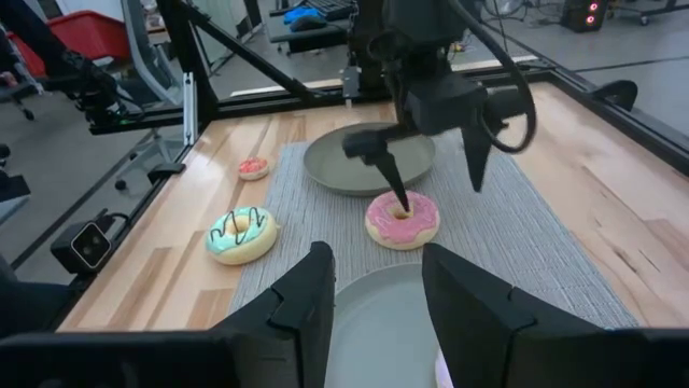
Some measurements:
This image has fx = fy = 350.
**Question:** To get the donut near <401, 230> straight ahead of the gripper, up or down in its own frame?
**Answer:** Down.

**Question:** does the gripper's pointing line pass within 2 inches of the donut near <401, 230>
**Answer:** No.

